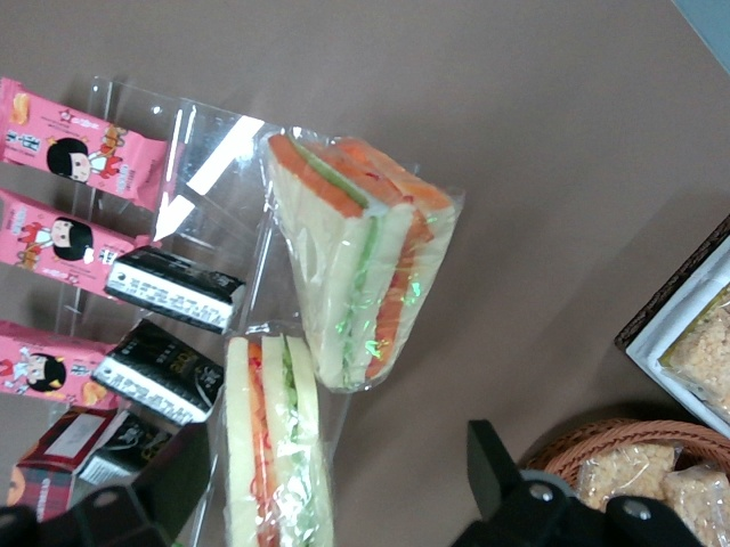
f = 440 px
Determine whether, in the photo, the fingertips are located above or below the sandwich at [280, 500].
above
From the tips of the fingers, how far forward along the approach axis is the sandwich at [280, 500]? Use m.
0.053
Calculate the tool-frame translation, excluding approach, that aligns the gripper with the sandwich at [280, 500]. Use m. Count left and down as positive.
(0.035, 0.066)
